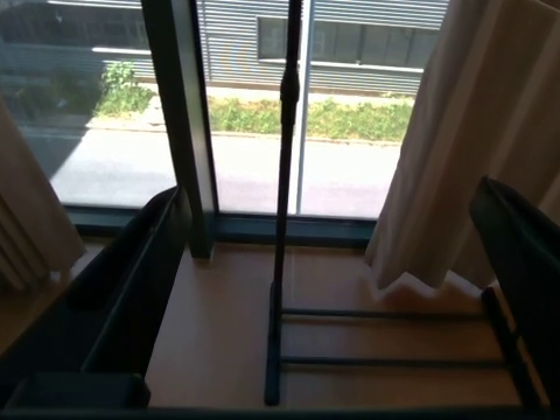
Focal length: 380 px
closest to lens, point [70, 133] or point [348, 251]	point [70, 133]
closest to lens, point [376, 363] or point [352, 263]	point [376, 363]
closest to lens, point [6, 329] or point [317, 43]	point [317, 43]
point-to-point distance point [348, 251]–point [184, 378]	0.77 meters
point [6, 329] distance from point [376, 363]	1.18 meters
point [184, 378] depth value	1.15 meters
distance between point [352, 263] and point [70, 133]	1.10 meters
